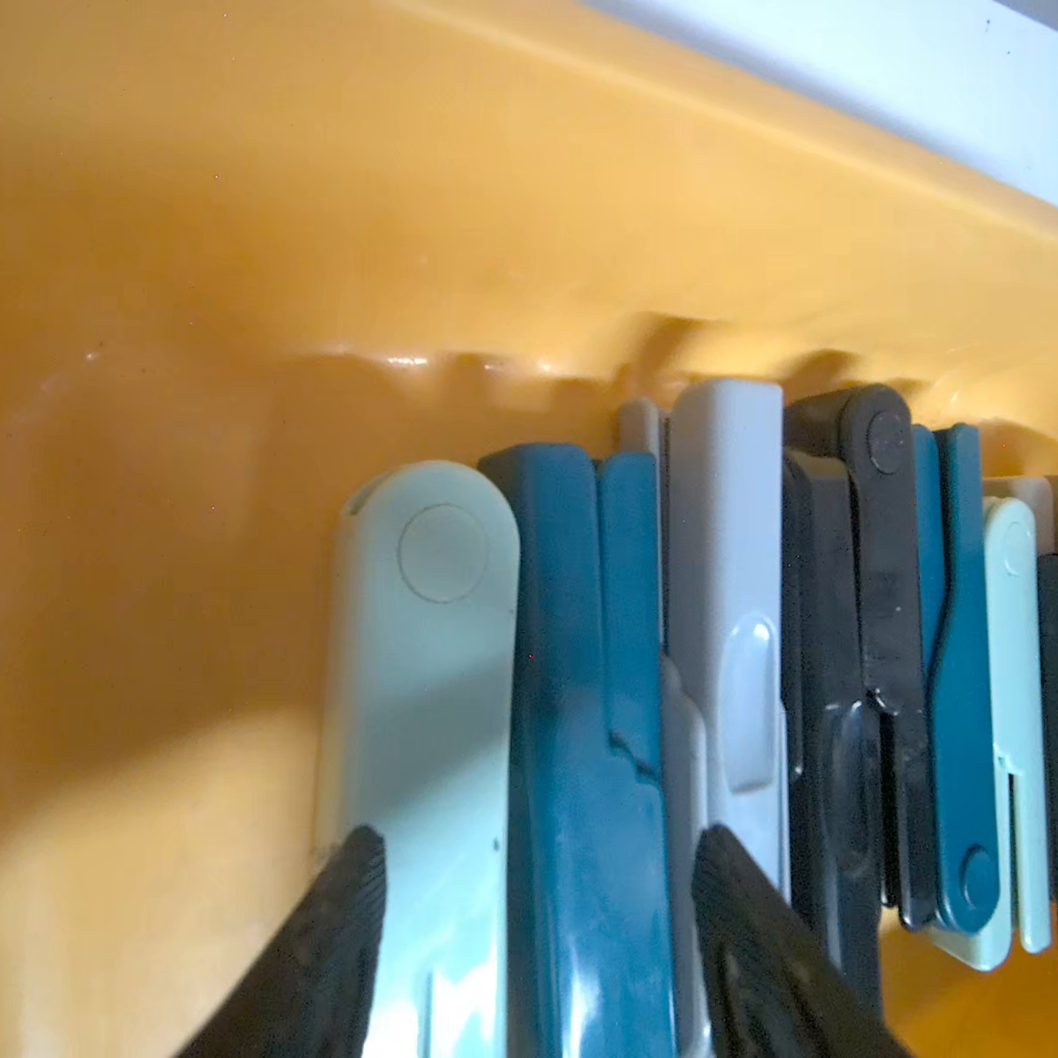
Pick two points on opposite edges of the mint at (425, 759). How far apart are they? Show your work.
True size ≈ 3.3 cm
Edges: (322, 757), (508, 762)
Size in the image = √((508 - 322)² + (762 - 757)²) = 186 px
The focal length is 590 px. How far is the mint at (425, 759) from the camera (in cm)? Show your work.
Distance from the camera = focal length · true size / size in the image = 590 · 3.3 / 186 = 10.5 cm
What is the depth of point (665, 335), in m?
0.14
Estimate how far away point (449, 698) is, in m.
0.11
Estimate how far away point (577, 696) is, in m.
0.12
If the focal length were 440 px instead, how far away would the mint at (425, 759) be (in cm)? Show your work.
Distance from the camera = focal length · true size / size in the image = 440 · 3.3 / 186 = 7.8 cm
